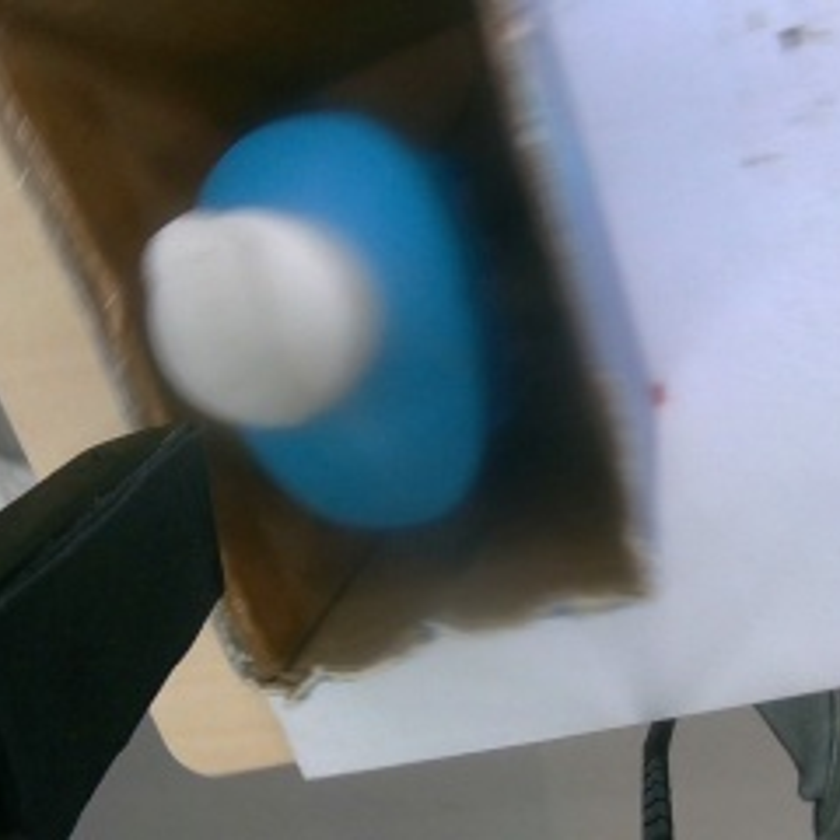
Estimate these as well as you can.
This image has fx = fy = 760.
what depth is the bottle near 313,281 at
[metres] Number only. 0.111
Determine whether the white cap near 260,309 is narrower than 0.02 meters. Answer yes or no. no
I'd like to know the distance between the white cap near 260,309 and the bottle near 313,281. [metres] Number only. 0.009
